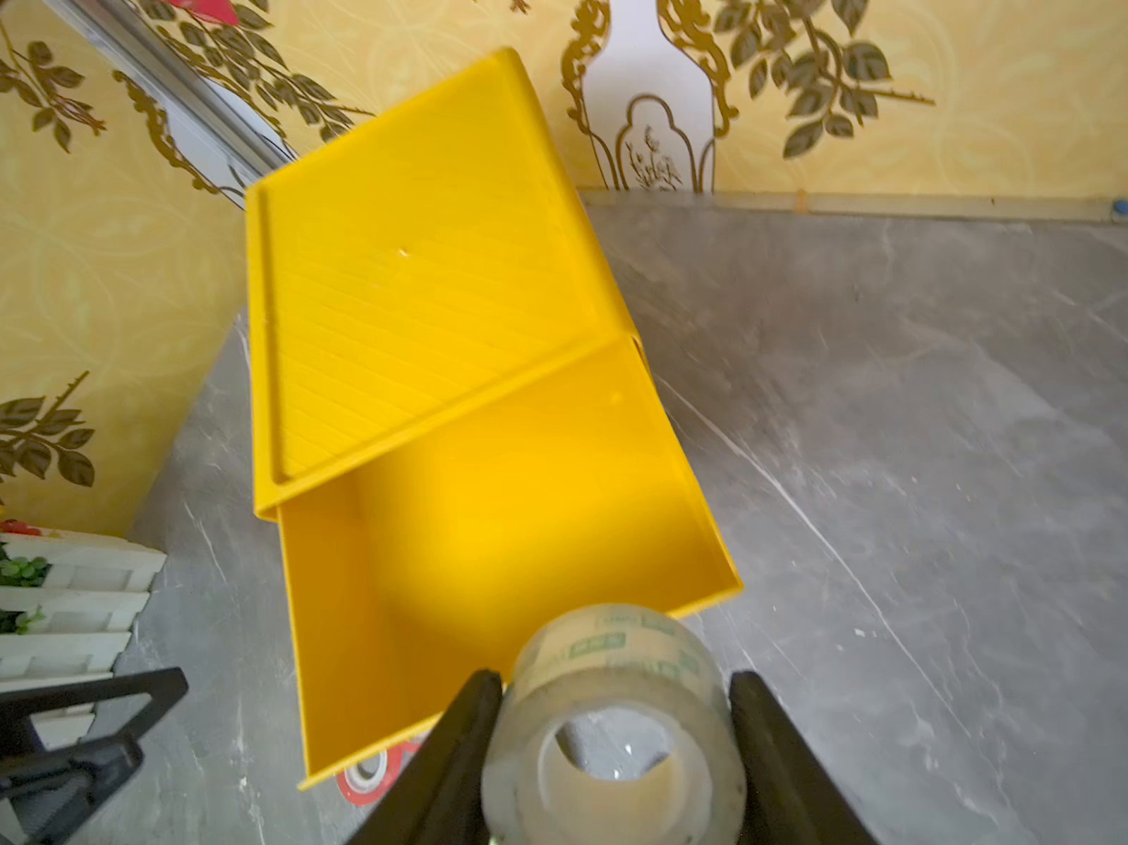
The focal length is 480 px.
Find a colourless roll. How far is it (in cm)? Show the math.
Location: (614, 656)
Opposite edges: (496, 725), (731, 725)
Size in pixels = 731 − 496 = 235 px
Physical size ≈ 3.5 cm
Distance = focal length × physical size / size in pixels = 480 × 3.5 / 235 = 7.1 cm
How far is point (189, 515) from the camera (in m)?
0.50
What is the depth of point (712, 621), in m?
0.36
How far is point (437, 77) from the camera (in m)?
0.47
